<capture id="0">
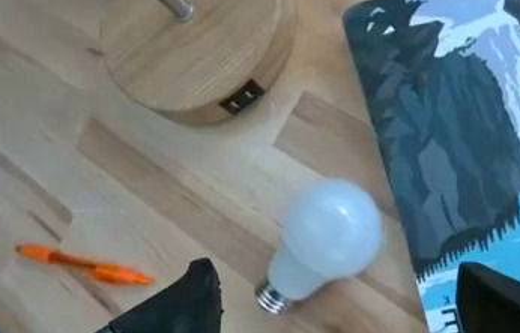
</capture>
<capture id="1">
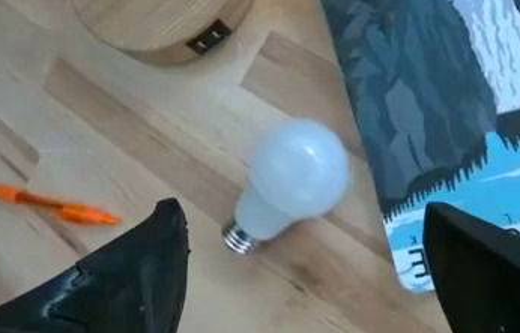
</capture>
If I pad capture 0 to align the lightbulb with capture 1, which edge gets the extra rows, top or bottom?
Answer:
bottom
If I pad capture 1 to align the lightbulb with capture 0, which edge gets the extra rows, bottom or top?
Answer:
top
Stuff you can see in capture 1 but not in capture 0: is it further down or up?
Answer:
down
